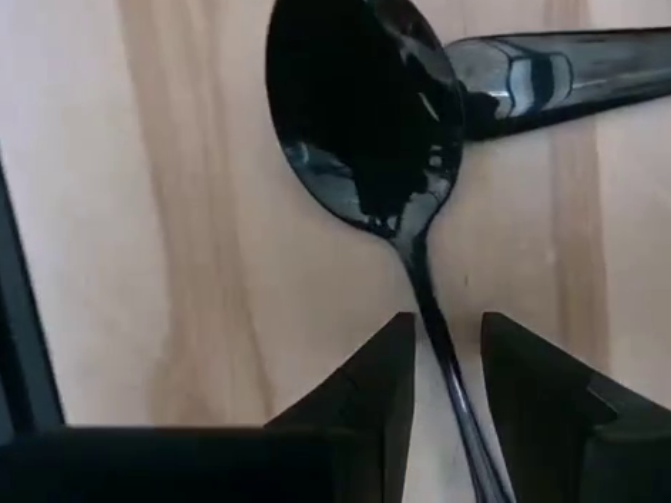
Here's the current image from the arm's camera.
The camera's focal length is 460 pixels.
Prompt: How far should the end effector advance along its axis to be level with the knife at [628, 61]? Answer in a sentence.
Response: Along the gripper's pointing direction, the knife at [628, 61] lies ahead of the fingertips by 1.2 cm.

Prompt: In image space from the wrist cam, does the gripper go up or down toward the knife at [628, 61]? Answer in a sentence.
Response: Seen from the hand camera, aiming at the knife at [628, 61] calls for a shift up.

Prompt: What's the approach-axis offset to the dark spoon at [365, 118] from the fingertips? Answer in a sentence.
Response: Ignoring sideways offset, the dark spoon at [365, 118] is ahead of the fingertips along the approach axis by 0.8 cm.

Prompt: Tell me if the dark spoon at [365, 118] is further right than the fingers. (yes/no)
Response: no

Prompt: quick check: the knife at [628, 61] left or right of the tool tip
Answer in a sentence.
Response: To grasp the knife at [628, 61], the jaws have to slide right.

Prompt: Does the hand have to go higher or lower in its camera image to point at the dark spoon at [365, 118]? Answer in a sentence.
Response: To be aimed dead at the dark spoon at [365, 118], I should move in my camera view up.

